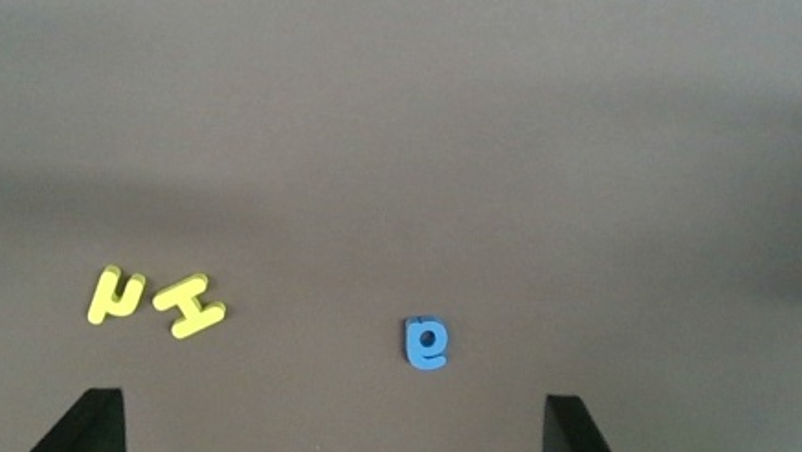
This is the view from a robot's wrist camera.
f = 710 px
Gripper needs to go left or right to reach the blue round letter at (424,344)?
Right.
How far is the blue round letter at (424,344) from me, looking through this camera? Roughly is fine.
0.42 metres.
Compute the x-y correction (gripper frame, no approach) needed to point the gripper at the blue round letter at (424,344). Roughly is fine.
Right 0.04 metres; down 0.07 metres.
